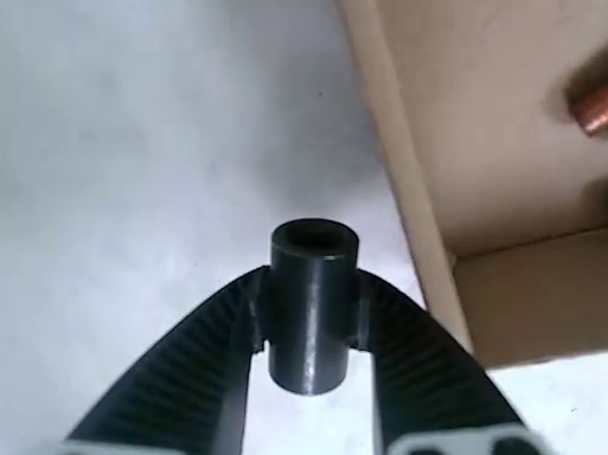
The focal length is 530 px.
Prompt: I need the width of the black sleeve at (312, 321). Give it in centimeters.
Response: About 2.6 centimeters across.

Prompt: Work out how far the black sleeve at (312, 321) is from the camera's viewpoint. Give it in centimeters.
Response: Approximately 11.6 centimeters.

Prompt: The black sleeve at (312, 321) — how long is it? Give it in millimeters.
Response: Somewhere around 41 millimeters.

